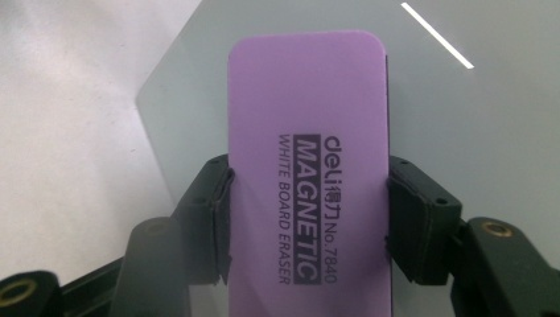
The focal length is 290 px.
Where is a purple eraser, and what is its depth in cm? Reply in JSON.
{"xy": [309, 271], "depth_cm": 8.5}
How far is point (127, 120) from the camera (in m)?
0.198
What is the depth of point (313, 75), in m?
0.086
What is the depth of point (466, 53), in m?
0.102
